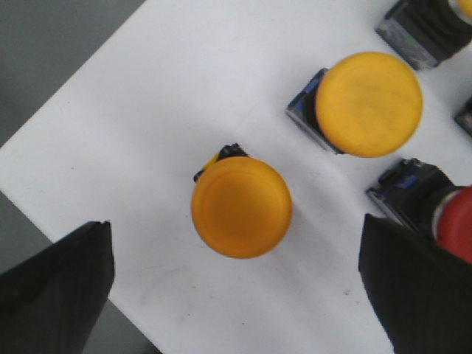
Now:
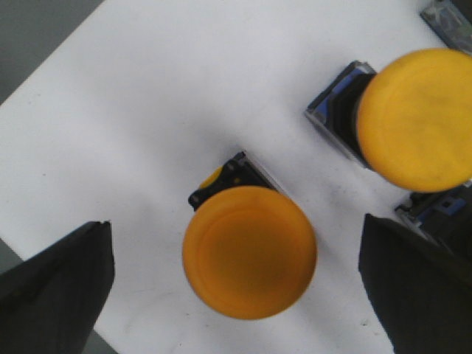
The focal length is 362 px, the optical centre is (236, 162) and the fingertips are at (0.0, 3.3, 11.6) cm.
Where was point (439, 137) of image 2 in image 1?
[375, 115]
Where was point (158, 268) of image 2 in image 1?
[168, 247]
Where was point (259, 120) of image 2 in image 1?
[249, 119]
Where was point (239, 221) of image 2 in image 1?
[232, 182]
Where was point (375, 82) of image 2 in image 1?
[326, 77]
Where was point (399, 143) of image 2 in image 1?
[346, 120]
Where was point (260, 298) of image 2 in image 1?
[251, 239]
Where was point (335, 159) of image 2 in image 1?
[314, 150]
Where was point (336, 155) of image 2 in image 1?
[315, 147]
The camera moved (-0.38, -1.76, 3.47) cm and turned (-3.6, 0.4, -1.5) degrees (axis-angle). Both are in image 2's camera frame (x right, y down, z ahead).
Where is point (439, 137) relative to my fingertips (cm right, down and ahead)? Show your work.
Same point in image 1: (375, 115)
Lens distortion: small
With the camera's turn undone = (375, 115) rotated by (3.6, -0.4, 1.5) degrees = (375, 95)
Shift in x = 375 - 439 = -64 px
Pixels from centre = 375 - 236 = 139 px
Depth = (focal length × move right - pixels from centre × move ahead) / shift = (362 × (-0.38) - 139 × 3.47) / (-64) = (-137.56 - 482.33) / (-64) = -619.89 / (-64) = 9.7 cm
Right of the camera = (x - centre x) × depth / focal length = (439 - 236) × 9.7 / 362 = 5.4 cm
Down from the camera = (y - centre y) × depth / focal length = (137 - 162) × 9.7 / 362 = -0.7 cm
From the fingertips = (right, down, depth) - fingertips = (5.4, -0.7, 9.7) - (0.0, 3.3, 11.6) = (5.4, -4.0, -1.9) cm
Would the fingertips close on that exact spot? no
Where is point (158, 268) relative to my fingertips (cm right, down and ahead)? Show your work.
Same point in image 1: (168, 247)
Lens distortion: small
With the camera's turn undone = (168, 247) rotated by (3.6, -0.4, 1.5) degrees = (164, 222)
Shift in y = 222 - 268 = -46 px
Pixels from centre = 222 - 162 = 60 px
Depth = (focal length × move down - pixels from centre × move ahead) / shift = (362 × (-1.76) - 60 × 3.47) / (-46) = (-637.12 - 208.2) / (-46) = -845.32 / (-46) = 18.4 cm
Right of the camera = (x - centre x) × depth / focal length = (158 - 236) × 18.4 / 362 = -4.0 cm
Down from the camera = (y - centre y) × depth / focal length = (268 - 162) × 18.4 / 362 = 5.4 cm
From the fingertips = (right, down, depth) - fingertips = (-4.0, 5.4, 18.4) - (0.0, 3.3, 11.6) = (-4.0, 2.1, 6.8) cm
Would the fingertips close on that exact spot? no
